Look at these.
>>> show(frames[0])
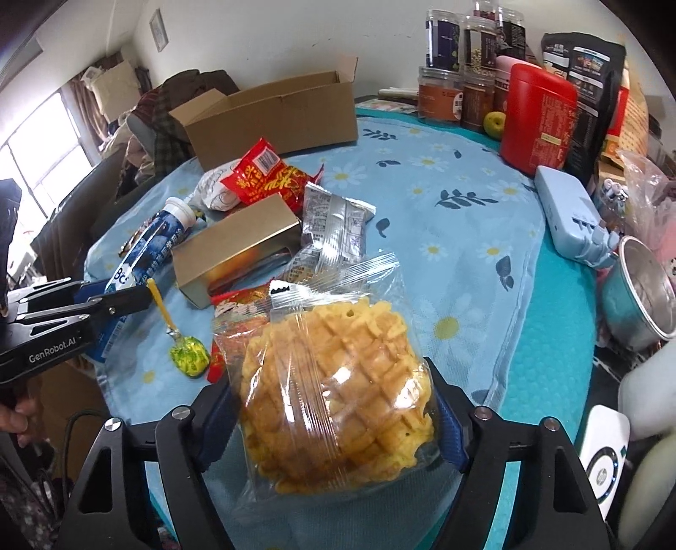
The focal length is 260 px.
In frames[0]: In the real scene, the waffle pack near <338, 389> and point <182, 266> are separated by 14.8 cm, point to point.
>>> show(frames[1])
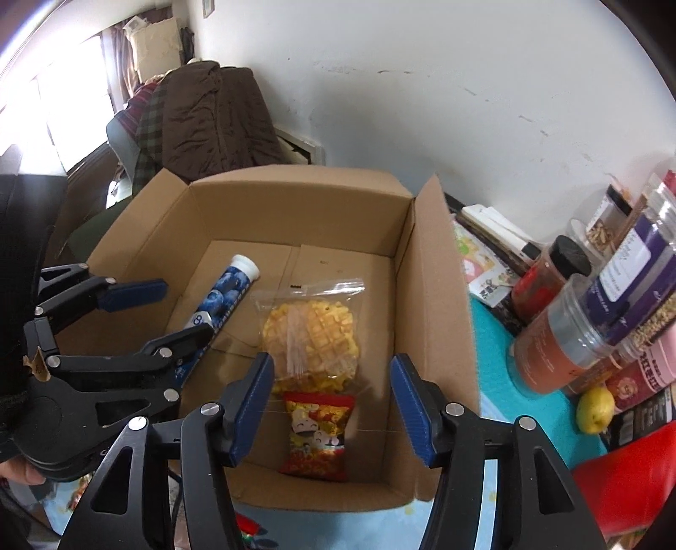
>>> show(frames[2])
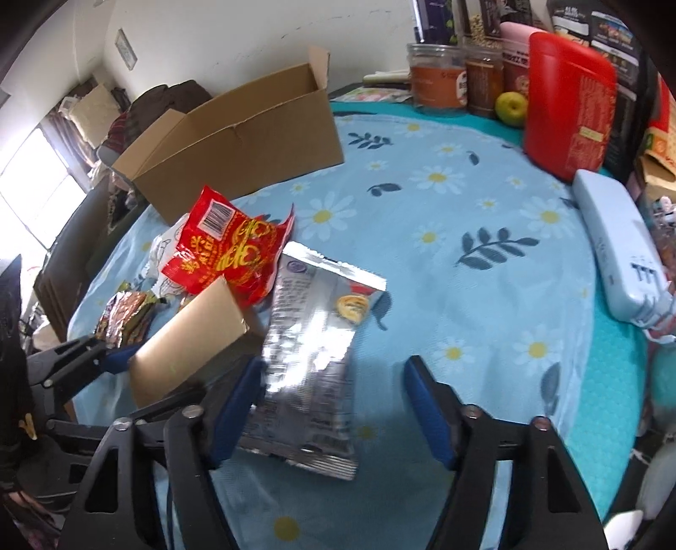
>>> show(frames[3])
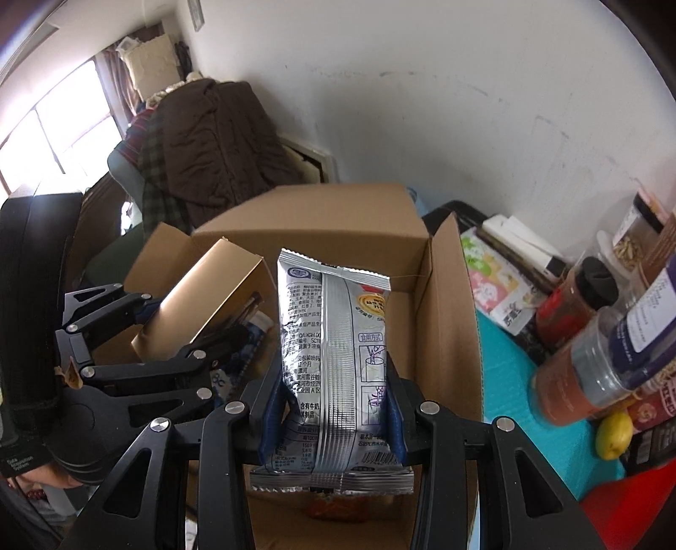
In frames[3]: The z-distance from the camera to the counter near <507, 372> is 21.7 cm.
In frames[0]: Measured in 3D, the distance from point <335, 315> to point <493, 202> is 21.0 cm.
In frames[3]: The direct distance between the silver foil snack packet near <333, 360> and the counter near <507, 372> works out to 22.9 cm.
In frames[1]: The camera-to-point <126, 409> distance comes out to 7.1 cm.
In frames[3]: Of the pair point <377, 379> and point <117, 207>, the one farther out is point <117, 207>.
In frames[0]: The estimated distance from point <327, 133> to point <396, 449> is 34.5 cm.
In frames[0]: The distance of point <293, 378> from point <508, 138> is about 38.0 cm.
